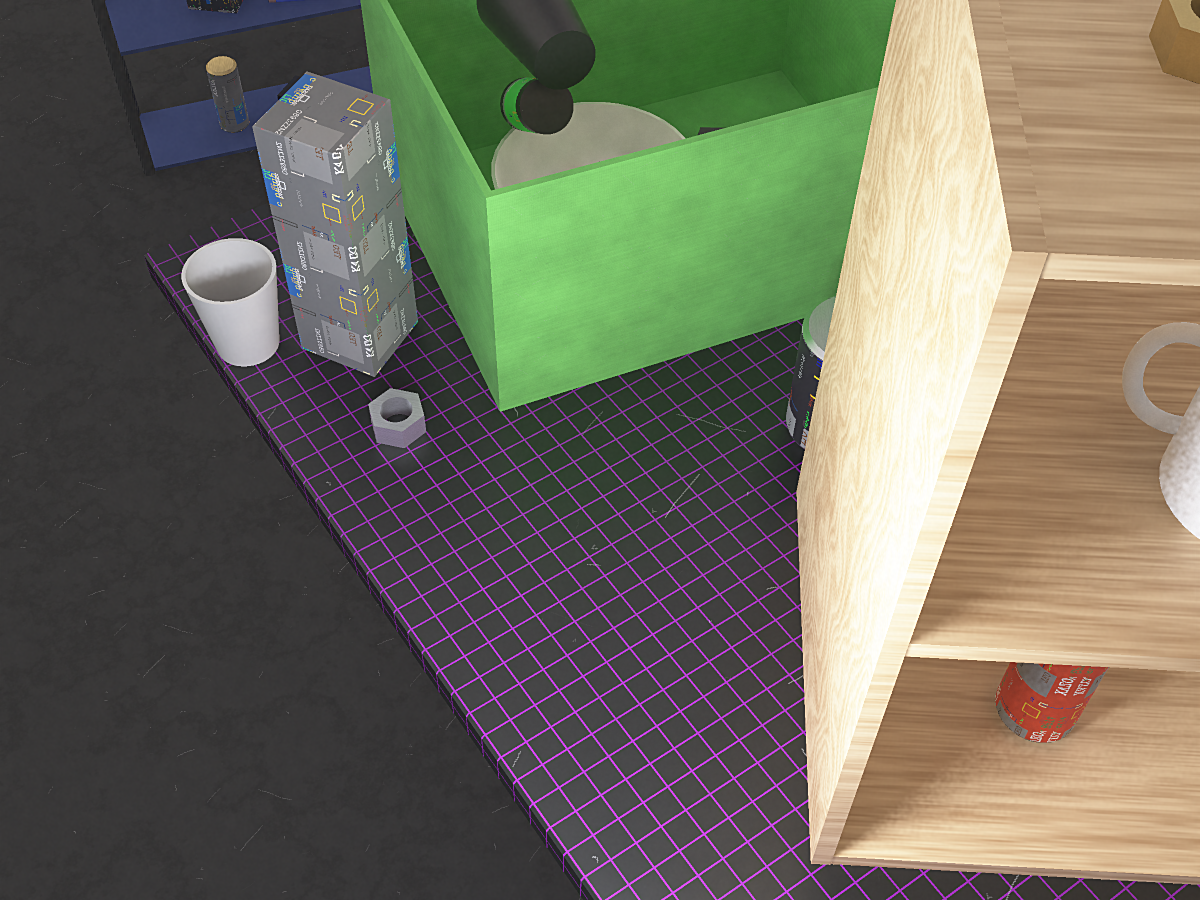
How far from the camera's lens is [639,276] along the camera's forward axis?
1065mm

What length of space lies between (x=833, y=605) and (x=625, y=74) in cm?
63.6

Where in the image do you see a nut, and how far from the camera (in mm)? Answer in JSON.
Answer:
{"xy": [395, 406], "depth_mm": 1109}

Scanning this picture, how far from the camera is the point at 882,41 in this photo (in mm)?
1189

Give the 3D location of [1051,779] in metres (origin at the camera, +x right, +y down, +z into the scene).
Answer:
(0.289, 0.211, 0.922)

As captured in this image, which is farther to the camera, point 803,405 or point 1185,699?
point 803,405

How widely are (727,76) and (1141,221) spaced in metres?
0.910

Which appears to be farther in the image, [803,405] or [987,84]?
[803,405]

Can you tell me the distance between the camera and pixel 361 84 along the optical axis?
106.74 inches

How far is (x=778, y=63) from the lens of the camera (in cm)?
137.3

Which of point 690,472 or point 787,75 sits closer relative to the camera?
point 690,472

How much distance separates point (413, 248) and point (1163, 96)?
786 mm

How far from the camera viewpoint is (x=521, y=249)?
995mm

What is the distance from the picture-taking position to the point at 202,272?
1.118 meters

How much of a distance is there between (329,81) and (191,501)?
4.041 feet

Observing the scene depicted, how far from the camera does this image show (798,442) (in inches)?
43.16

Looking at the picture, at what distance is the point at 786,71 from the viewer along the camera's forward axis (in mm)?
1370

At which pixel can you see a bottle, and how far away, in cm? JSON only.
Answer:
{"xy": [536, 106], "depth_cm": 112.0}

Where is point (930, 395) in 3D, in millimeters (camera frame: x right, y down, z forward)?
(139, -23, 605)
